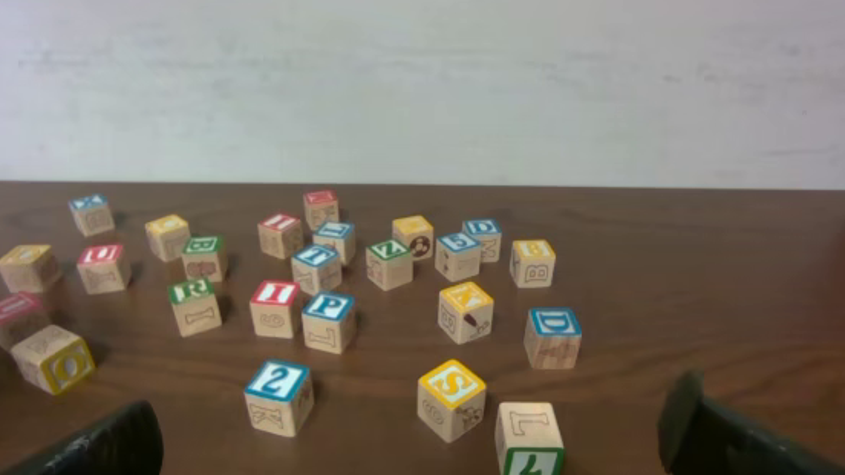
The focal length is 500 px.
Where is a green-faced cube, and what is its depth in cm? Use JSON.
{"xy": [527, 431], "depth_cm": 25.9}
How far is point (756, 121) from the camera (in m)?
0.564
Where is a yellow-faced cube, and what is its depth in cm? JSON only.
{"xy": [449, 386], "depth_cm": 28.2}
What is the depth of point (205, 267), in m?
0.419
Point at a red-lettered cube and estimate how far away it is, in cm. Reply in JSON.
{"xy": [17, 317], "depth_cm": 34.1}
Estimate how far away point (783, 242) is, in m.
0.483
